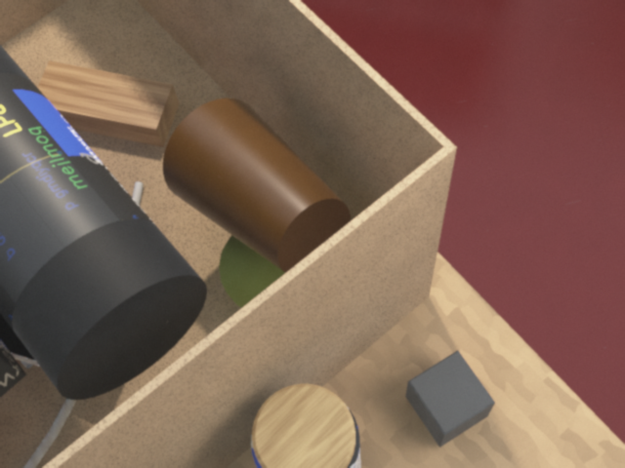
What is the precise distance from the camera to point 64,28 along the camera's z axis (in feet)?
2.531

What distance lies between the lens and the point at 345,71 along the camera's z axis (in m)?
0.504

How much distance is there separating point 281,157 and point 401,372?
18.2 cm

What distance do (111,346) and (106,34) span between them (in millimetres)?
398

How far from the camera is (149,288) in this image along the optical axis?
1.396 ft

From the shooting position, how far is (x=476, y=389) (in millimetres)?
590

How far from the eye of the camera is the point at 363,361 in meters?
0.645

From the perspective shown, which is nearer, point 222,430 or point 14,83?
point 14,83

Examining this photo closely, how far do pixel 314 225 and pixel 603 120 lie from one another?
3.730 ft

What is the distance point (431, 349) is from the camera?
64.6 cm

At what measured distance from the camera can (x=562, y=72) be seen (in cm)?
159.9

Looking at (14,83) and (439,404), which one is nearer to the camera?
(14,83)

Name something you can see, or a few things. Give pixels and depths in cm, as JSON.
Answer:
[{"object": "block", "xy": [448, 398], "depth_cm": 58.9}]

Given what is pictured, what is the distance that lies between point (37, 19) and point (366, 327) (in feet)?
1.308

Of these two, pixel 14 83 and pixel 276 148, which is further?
pixel 276 148

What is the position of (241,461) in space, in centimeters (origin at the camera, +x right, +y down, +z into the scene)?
(-4.8, 15.4, 62.2)

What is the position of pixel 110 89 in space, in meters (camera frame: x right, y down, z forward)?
(-0.156, -0.112, 0.712)

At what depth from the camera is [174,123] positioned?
0.729m
